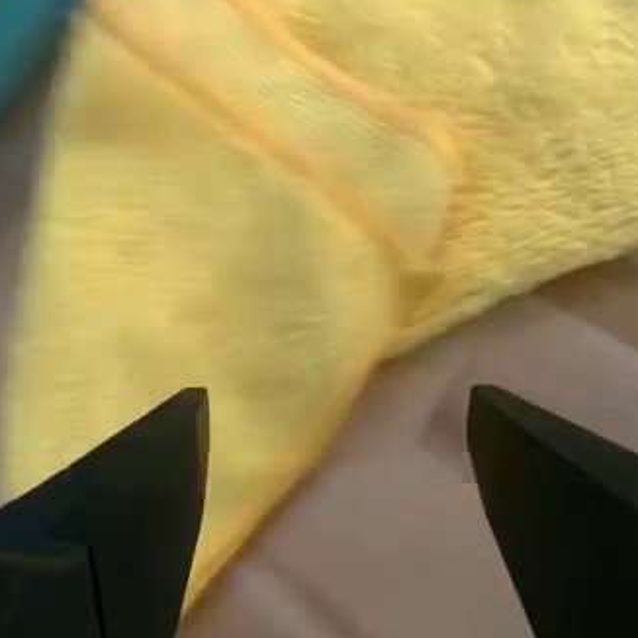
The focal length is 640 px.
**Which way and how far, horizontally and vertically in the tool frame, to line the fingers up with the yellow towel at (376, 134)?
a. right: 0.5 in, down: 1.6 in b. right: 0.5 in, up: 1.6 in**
b

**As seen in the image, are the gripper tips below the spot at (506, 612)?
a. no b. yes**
a

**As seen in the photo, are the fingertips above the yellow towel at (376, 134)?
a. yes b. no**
b

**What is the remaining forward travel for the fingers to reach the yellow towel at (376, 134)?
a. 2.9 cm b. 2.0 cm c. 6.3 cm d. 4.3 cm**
c

